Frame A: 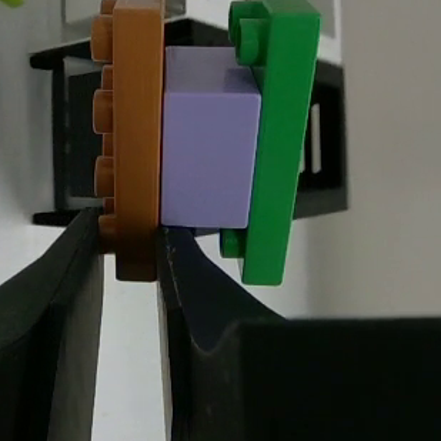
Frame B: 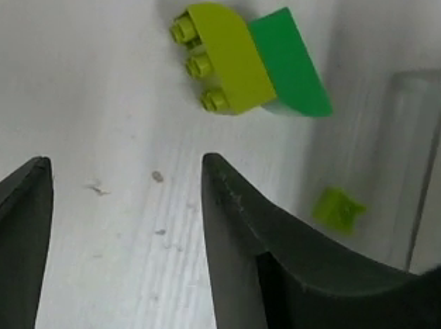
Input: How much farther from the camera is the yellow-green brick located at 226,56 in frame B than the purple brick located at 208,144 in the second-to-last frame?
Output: 10.4 cm
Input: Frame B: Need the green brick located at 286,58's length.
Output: approx. 4.4 cm
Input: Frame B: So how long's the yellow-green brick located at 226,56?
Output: approx. 4.6 cm
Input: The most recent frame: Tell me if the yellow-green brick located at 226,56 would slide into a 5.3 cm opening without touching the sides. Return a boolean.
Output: true
